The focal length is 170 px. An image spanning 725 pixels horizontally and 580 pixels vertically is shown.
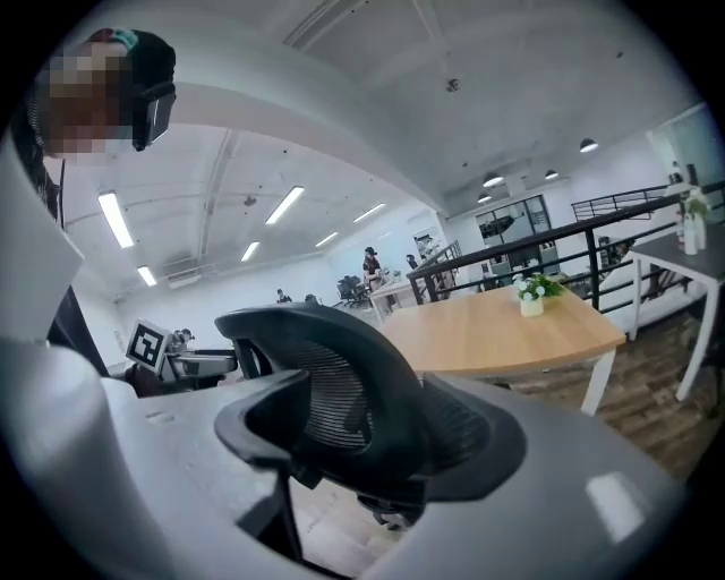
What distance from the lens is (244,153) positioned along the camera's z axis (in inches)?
97.78

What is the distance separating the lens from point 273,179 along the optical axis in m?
3.668

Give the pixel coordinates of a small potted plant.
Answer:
(532, 297)

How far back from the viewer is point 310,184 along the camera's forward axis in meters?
4.492

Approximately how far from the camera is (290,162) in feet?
11.170

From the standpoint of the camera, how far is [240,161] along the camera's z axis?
2.616 meters

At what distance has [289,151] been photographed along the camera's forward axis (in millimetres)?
3058
